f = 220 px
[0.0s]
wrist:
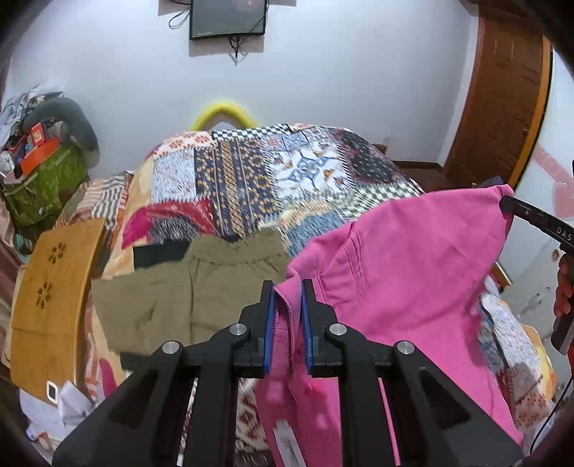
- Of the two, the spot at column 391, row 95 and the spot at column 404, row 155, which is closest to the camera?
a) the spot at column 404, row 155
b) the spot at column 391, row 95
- b)
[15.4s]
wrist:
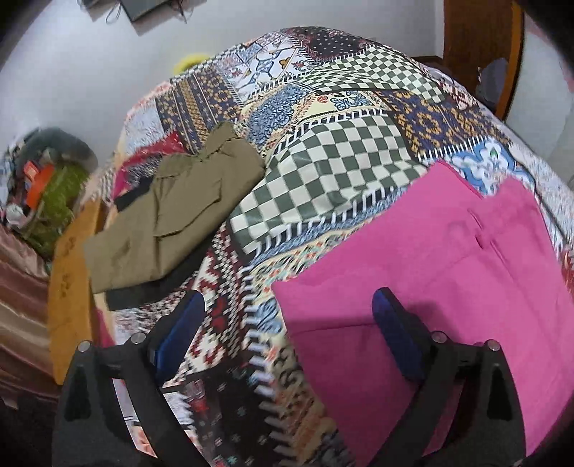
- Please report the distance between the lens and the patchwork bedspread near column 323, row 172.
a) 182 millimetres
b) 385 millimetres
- a)
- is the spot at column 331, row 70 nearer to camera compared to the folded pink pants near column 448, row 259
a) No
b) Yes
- a)
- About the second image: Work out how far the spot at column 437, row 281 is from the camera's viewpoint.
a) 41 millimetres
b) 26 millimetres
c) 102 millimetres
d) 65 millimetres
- c)
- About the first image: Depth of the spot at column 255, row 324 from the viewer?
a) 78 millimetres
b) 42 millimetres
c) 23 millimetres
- a)
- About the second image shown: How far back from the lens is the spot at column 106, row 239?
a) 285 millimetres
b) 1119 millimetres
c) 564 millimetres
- a)
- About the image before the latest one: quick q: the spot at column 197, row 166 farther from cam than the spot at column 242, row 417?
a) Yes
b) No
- a)
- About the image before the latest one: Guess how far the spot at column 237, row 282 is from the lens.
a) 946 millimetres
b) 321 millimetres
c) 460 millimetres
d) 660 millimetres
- b)
